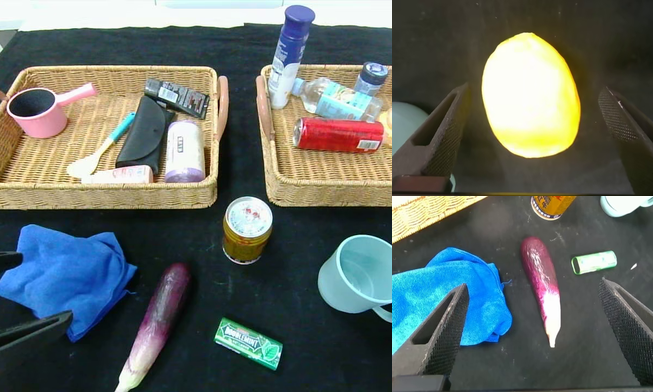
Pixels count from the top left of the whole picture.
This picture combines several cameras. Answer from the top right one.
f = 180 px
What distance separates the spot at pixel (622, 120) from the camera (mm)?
approximately 96 millimetres
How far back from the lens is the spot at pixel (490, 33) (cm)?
approximately 12.9 centimetres
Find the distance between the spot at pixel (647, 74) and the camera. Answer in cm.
approximately 14.0 centimetres
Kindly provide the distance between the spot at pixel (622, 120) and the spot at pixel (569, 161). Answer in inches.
approximately 3.9 inches
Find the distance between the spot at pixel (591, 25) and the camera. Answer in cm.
approximately 12.7 centimetres
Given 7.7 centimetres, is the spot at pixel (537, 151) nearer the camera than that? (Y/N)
N
